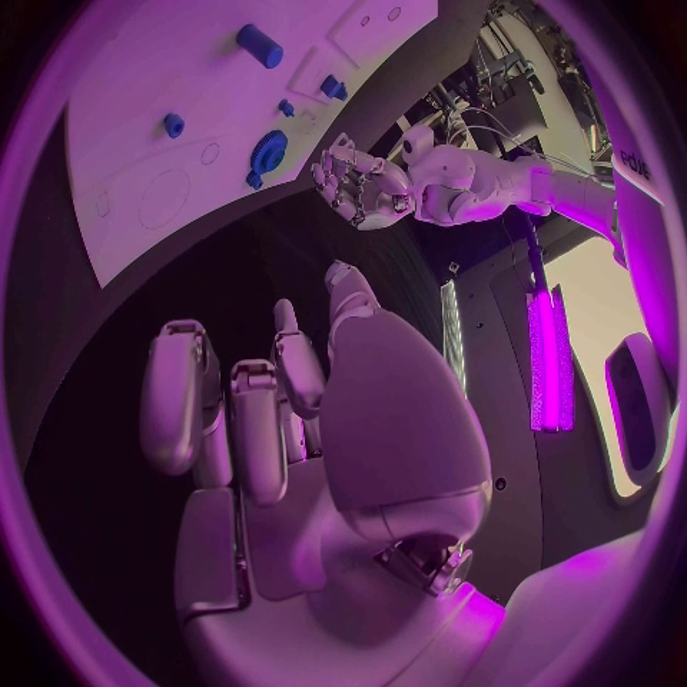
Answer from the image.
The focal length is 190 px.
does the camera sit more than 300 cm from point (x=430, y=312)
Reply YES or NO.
NO
